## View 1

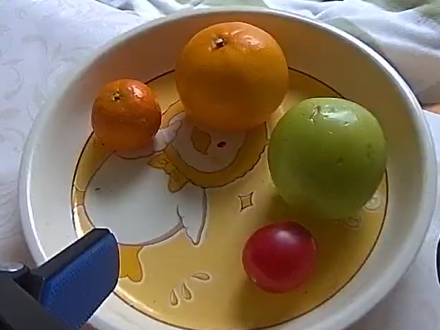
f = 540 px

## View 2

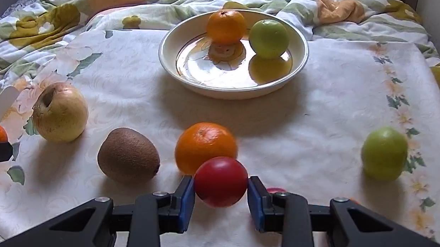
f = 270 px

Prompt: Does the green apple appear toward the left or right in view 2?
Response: Right

